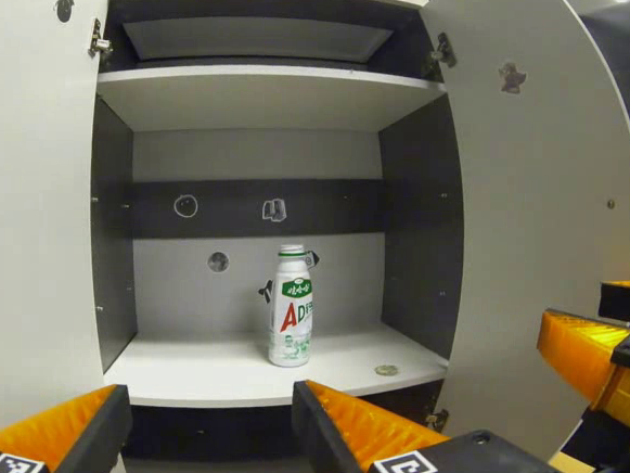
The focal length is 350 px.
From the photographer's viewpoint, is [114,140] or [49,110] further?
[114,140]

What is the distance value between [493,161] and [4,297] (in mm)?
518

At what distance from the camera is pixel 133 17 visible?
1.256 ft

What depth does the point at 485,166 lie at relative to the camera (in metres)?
0.411

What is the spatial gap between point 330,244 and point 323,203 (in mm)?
95

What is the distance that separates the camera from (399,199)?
665 millimetres

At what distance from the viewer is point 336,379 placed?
47.0 cm

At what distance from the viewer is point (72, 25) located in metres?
0.224

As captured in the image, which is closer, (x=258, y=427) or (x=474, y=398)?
(x=474, y=398)

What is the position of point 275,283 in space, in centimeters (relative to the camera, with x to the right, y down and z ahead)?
(-5.6, 7.9, 50.7)

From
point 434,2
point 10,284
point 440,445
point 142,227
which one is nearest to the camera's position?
point 440,445

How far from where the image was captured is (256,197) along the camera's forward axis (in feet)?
2.164

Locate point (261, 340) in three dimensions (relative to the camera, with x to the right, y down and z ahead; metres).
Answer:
(-0.091, 0.221, 0.621)

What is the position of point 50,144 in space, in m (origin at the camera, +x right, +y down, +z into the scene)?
(-0.219, -0.091, 0.222)

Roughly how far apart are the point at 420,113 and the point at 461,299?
0.347m

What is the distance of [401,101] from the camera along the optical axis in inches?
20.63

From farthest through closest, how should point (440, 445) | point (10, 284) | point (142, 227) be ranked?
point (142, 227) > point (10, 284) > point (440, 445)

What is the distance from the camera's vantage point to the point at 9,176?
0.535 ft

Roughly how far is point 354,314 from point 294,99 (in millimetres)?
496

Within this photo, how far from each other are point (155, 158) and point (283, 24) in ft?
1.250

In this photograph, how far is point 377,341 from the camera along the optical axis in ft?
2.050

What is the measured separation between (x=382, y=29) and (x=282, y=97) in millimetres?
270

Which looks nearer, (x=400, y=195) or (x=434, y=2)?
(x=434, y=2)
